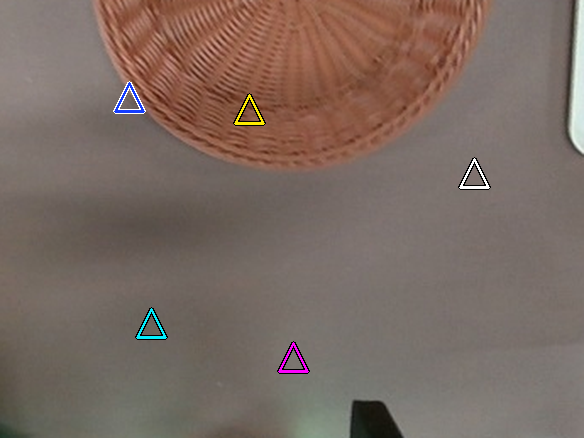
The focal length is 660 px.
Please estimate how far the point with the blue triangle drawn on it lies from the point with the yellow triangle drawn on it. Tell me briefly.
10.5 centimeters
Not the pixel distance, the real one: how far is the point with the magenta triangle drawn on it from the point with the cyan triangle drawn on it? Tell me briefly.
I'd say 14.9 centimeters.
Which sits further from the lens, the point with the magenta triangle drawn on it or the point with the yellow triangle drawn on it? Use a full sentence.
That would be the point with the magenta triangle drawn on it.
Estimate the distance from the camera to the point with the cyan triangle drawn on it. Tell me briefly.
The depth is 64.7 centimeters.
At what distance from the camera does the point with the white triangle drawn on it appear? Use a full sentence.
The camera is 61.5 centimeters from the point with the white triangle drawn on it.
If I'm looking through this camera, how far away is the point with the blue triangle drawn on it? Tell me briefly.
It's 55.2 centimeters away.
